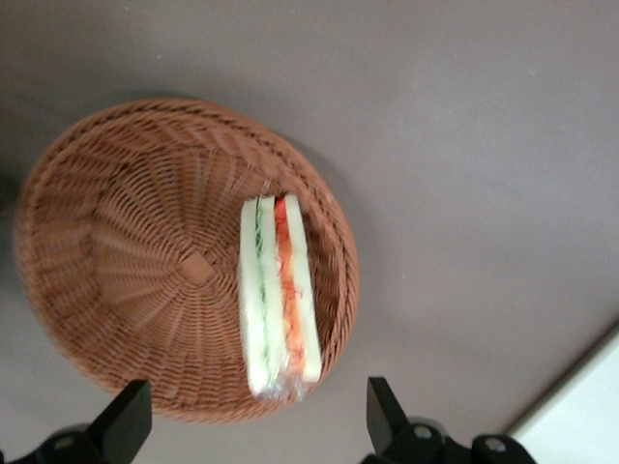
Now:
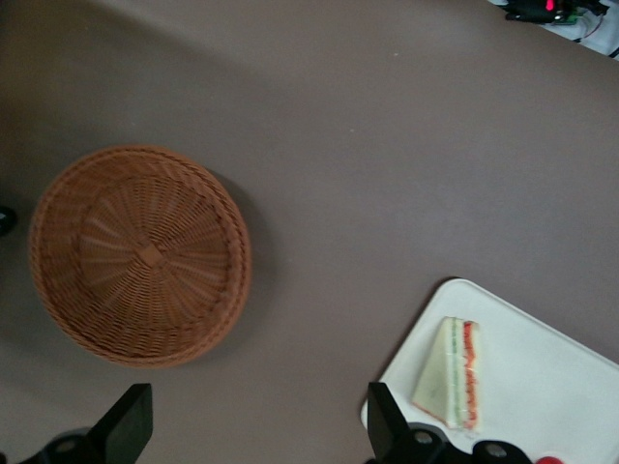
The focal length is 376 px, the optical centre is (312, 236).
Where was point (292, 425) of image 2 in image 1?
out of view
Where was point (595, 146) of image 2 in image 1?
out of view
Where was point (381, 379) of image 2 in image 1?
[515, 435]
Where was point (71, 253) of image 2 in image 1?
[80, 261]
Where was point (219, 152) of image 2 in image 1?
[300, 107]
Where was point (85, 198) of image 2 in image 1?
[93, 181]
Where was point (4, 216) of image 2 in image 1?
out of view
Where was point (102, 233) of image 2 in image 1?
[122, 232]
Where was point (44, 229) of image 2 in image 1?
[34, 232]
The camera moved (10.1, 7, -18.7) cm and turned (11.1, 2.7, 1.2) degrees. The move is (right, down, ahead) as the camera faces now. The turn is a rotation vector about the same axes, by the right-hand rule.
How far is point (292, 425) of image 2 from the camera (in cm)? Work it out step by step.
Match in image 1: out of view, so can't triangulate
Depth ≈ 55.8 cm
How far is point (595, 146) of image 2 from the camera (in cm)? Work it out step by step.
Match in image 1: out of view, so can't triangulate
Depth ≈ 49.7 cm
